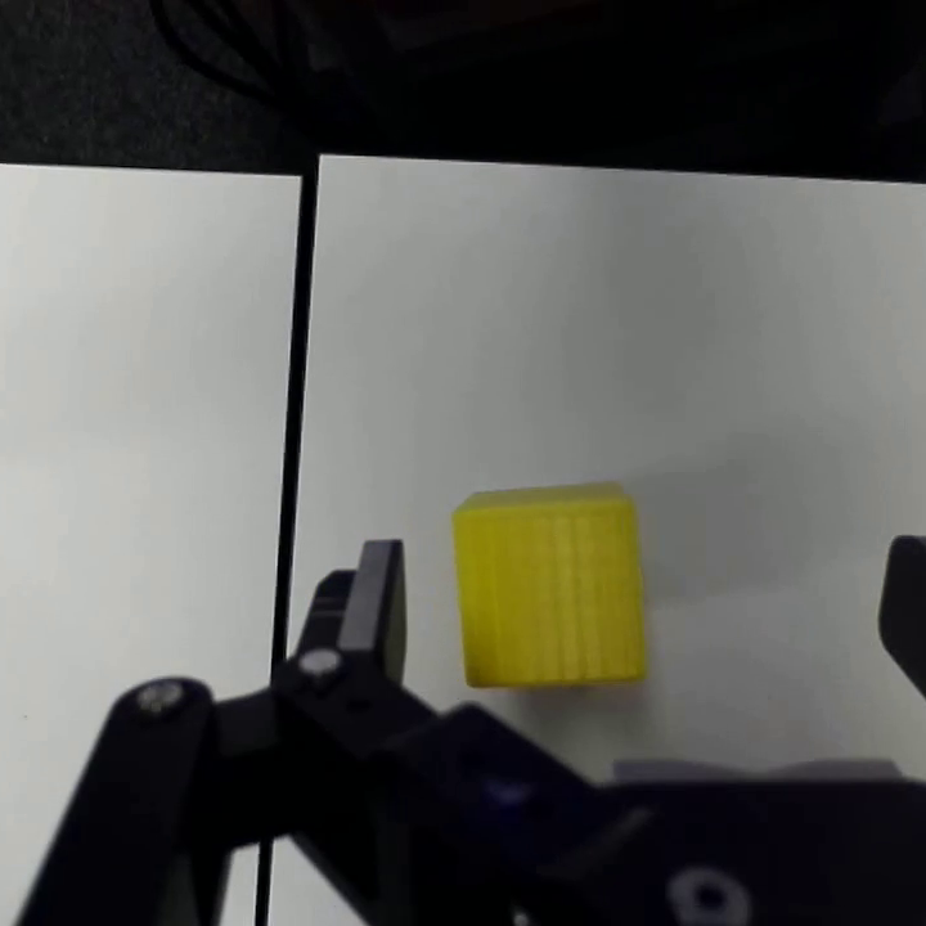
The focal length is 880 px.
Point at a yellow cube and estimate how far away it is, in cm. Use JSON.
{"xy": [551, 596], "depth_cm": 23.2}
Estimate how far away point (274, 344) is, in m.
0.396
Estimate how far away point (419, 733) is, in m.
0.096
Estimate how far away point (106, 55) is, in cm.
119.8
